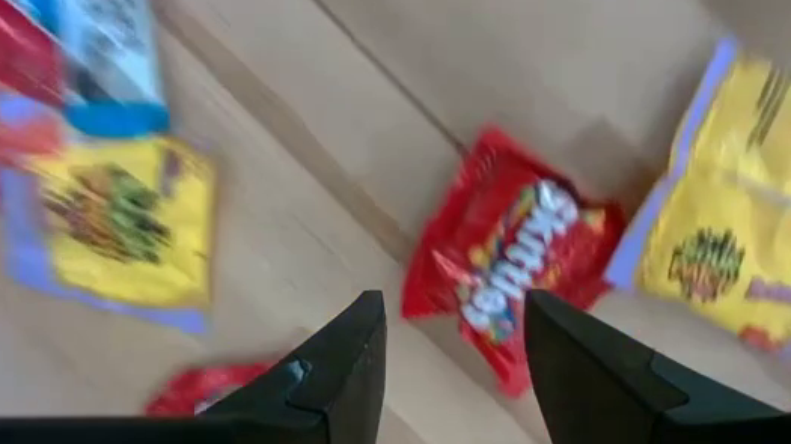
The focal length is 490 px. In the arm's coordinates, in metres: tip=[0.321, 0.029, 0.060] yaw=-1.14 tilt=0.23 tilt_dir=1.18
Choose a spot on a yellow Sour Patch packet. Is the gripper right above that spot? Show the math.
Yellow Sour Patch packet: pixel (770, 203)
Where the gripper would land: (478, 258)
Offset right in the image: about 0.090 m
Offset up in the image: about 0.020 m
Image right, in the arm's axes = (cos(yaw), sin(yaw)) = (cos(-1.14), sin(-1.14)) = (0.418, -0.909)
Image up, in the arm's axes = (-sin(yaw), cos(yaw)) = (0.909, 0.418)
Move = offset right * image right + offset up * image up = 0.090 * (0.418, -0.909) + 0.020 * (0.909, 0.418) = (0.056, -0.073) m
New position = tip + move = (0.321, 0.029) + (0.056, -0.073) = (0.377, -0.044) m
Distance to move = sqrt(0.056^2 + (-0.073)^2) = 0.092 m
Lined up (within 0.02 m)? 0.092 >= 0.02, so no
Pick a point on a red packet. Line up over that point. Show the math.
Red packet: pixel (519, 237)
Where the gripper would land: (478, 258)
Offset right in the image: about 0.012 m
Offset up in the image: about 0.008 m
Image right, in the arm's axes = (cos(yaw), sin(yaw)) = (cos(-1.14), sin(-1.14)) = (0.418, -0.909)
Image up, in the arm's axes = (-sin(yaw), cos(yaw)) = (0.909, 0.418)
Move = offset right * image right + offset up * image up = 0.012 * (0.418, -0.909) + 0.008 * (0.909, 0.418) = (0.012, -0.008) m
New position = tip + move = (0.321, 0.029) + (0.012, -0.008) = (0.333, 0.021) m
Distance to move = sqrt(0.012^2 + (-0.008)^2) = 0.014 m
Lined up before moving (within 0.02 m)? 0.014 < 0.02, so yes
